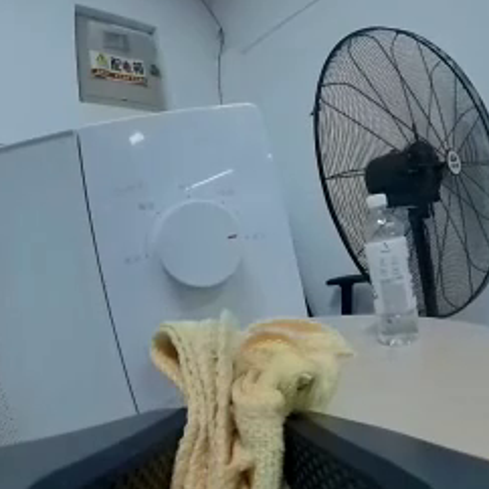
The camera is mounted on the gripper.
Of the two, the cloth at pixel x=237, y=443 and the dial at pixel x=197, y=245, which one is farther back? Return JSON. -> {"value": "dial"}
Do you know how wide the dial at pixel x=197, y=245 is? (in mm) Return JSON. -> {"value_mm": 38}
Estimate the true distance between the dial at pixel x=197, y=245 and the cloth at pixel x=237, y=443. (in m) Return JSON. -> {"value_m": 0.078}
